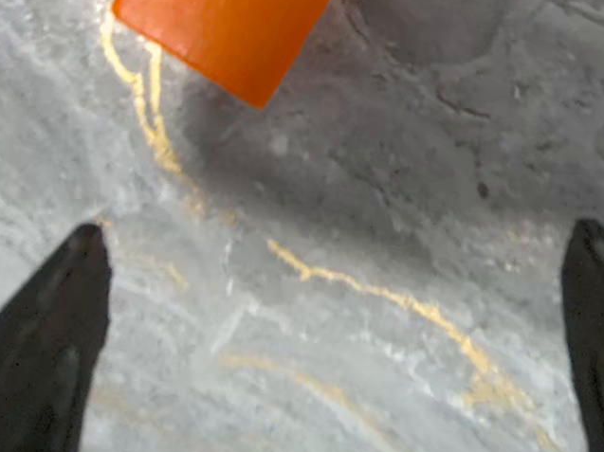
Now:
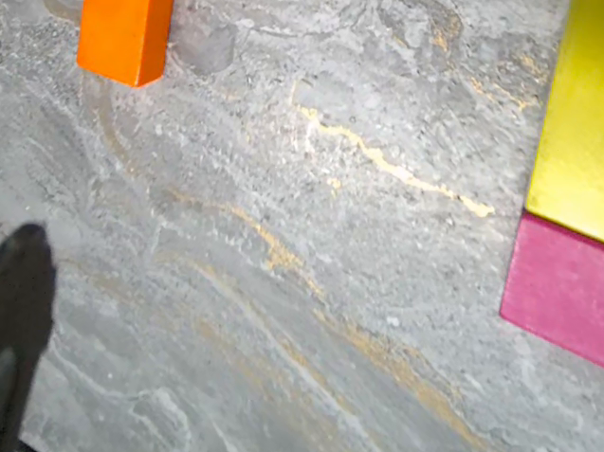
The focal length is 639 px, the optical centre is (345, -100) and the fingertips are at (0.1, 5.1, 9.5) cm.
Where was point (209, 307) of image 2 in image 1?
[318, 450]
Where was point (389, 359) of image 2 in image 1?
out of view
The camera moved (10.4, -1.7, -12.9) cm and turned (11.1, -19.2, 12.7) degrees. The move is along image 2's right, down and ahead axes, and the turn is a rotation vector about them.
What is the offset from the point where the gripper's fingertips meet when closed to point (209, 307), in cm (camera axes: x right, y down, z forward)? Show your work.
In image 1: (318, 450)
Lens distortion: small
Corrected for the turn = (318, 450) rotated by (-11.1, 19.2, -12.7) degrees = (742, 744)
Disparity in x = 742 - 209 = 533 px
Pixels from centre = 742 - 345 = 397 px
Depth = (focal length * move right - pixels from centre * move ahead) / disparity = (639 * 10.4 - 397 * (-12.9)) / 533 = (6645.6 - (-5121.3)) / 533 = 11766.9 / 533 = 22.1 cm
Right of the camera ~ -4.7 cm
Down from the camera ~ 13.1 cm
From the fingertips = (right, down, depth) - fingertips = (-4.7, 13.1, 22.1) - (0.1, 5.1, 9.5) = (-4.8, 8.0, 12.6) cm
Between the fingers? no
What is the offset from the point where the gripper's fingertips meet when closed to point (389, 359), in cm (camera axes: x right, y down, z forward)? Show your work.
In image 1: out of view, so can't triangulate
Depth by eye ~ 19.6 cm
Right of the camera ~ 1.4 cm
Down from the camera ~ 13.2 cm
From the fingertips = (right, down, depth) - fingertips = (1.4, 13.2, 19.6) - (0.1, 5.1, 9.5) = (1.3, 8.1, 10.1) cm
Between the fingers? no
